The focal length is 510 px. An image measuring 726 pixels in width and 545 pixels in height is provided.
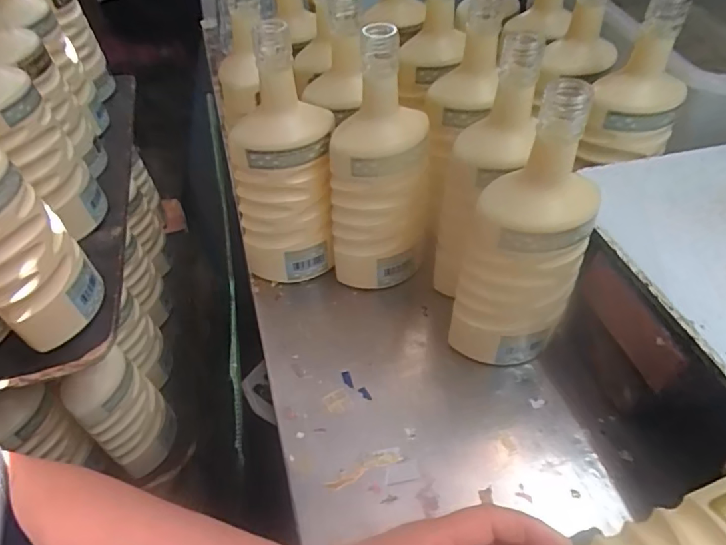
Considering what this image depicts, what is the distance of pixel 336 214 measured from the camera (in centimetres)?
49.1

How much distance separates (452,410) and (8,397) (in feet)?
1.53

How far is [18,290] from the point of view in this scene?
0.43 m

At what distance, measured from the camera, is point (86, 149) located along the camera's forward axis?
0.62 metres

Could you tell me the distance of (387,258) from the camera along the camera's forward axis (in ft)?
1.71

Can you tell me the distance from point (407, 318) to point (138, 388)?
339 mm

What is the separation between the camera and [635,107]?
18.92 inches

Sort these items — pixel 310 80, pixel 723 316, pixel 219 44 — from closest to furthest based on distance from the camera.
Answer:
1. pixel 723 316
2. pixel 310 80
3. pixel 219 44

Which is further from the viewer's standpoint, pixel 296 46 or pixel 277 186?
pixel 296 46

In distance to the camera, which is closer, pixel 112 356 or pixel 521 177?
pixel 521 177

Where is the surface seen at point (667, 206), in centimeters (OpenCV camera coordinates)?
(26.5, -5.8, 44.5)

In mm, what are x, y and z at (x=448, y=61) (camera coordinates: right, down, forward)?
(90, -221, 537)

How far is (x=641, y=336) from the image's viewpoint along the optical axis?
0.39 metres

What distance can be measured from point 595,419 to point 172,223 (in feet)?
2.80

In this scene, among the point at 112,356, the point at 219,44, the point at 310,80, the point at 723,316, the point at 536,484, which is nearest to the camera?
the point at 723,316

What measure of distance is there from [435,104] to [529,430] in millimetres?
317

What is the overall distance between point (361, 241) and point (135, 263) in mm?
404

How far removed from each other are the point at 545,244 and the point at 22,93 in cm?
48.7

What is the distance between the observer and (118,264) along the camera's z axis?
0.56m

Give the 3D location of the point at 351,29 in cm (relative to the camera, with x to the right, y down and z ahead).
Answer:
(-1.1, -22.1, 46.5)

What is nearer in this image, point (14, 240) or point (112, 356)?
point (14, 240)

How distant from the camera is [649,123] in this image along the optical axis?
48.1cm

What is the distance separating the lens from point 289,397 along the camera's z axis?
463 millimetres
